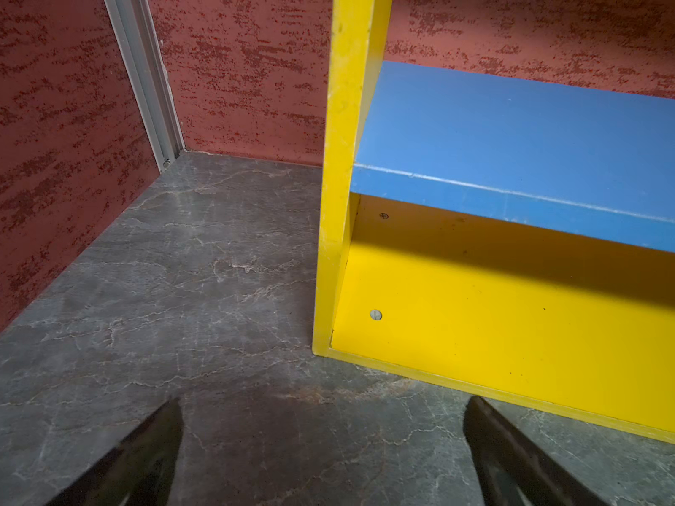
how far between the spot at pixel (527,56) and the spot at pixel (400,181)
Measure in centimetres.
36 centimeters
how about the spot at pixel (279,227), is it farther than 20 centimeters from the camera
yes
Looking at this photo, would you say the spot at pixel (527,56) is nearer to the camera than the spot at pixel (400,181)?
no
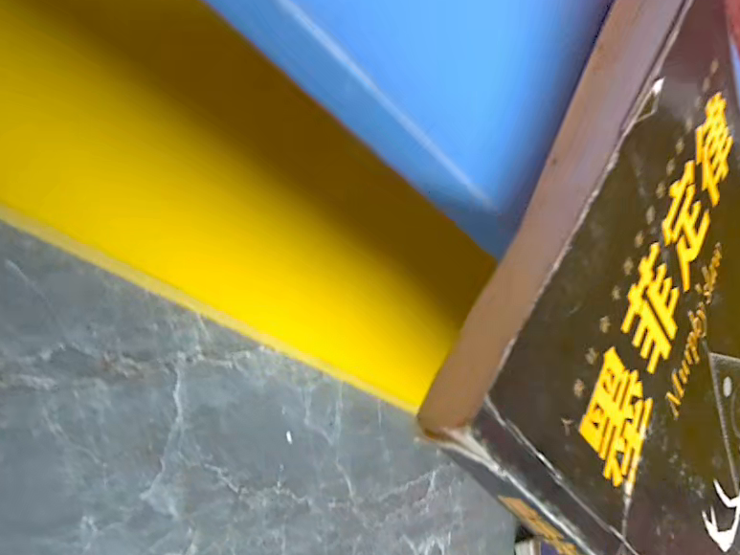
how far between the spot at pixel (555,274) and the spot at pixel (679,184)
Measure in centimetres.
6 centimeters
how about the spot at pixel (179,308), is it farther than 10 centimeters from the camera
yes
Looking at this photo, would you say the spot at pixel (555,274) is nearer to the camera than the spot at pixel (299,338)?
yes
